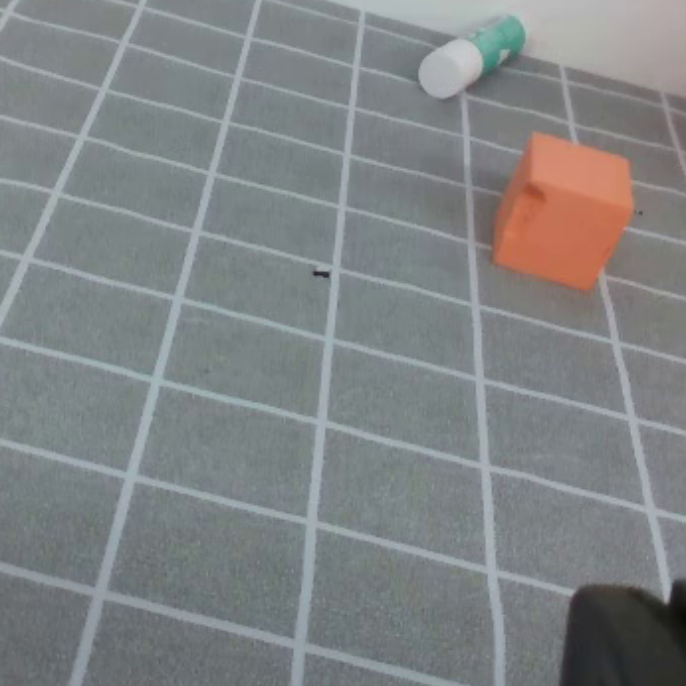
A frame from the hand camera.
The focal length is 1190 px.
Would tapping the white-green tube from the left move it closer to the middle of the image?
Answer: No.
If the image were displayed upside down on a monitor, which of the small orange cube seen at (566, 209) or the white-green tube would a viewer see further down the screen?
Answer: The white-green tube.
